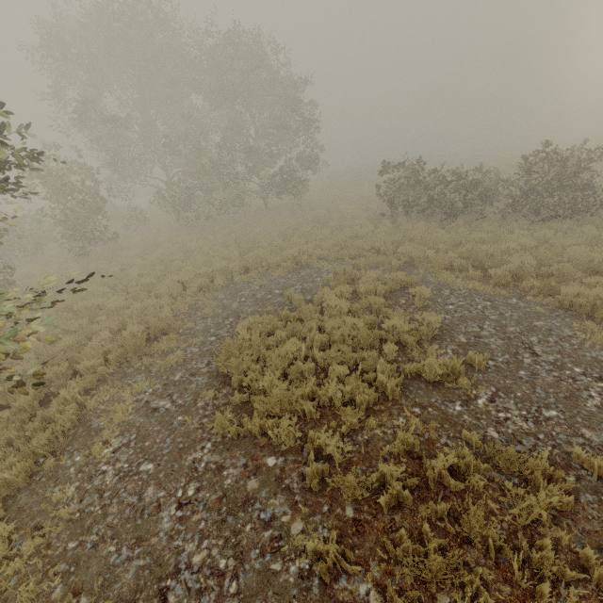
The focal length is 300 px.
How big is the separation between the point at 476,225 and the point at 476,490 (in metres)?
14.4

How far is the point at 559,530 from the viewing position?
3689mm

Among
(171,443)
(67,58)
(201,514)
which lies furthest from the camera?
(67,58)

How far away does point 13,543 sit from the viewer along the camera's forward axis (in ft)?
14.2

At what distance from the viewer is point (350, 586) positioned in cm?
349

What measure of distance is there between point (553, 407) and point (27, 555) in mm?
8510

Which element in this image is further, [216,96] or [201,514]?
[216,96]

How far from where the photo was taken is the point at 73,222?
57.1ft

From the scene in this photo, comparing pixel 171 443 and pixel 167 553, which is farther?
pixel 171 443

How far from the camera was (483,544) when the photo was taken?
12.1 feet

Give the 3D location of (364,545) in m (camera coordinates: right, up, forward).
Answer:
(0.80, -3.10, 3.84)

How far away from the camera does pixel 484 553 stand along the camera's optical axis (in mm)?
3615

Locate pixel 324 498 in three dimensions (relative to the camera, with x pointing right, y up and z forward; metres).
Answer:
(0.34, -2.88, 4.40)

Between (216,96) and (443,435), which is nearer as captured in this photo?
(443,435)

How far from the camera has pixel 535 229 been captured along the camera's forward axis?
1345 cm

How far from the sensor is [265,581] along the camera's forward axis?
11.9 feet

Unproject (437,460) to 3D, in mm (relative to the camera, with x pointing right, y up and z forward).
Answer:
(1988, -2318, 4402)

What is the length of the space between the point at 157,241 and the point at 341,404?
1866 centimetres

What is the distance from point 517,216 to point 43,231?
103 ft

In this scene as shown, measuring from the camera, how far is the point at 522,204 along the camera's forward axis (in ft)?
49.3

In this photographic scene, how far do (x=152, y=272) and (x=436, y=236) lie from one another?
1264 centimetres

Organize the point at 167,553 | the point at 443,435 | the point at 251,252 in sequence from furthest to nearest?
1. the point at 251,252
2. the point at 443,435
3. the point at 167,553
